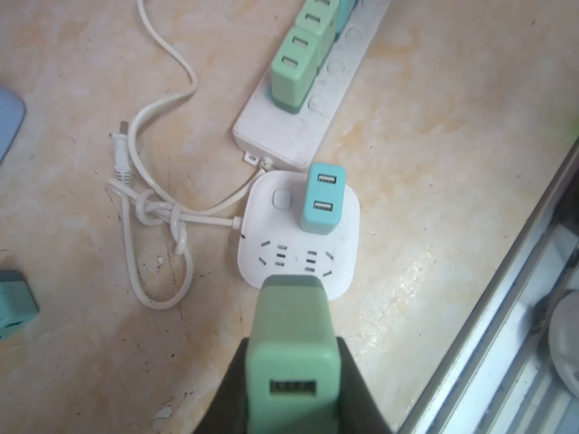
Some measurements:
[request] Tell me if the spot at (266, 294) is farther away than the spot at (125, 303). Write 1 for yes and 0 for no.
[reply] 0
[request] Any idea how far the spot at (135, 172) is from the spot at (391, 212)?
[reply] 10.1 in
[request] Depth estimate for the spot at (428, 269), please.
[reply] 8.9 in
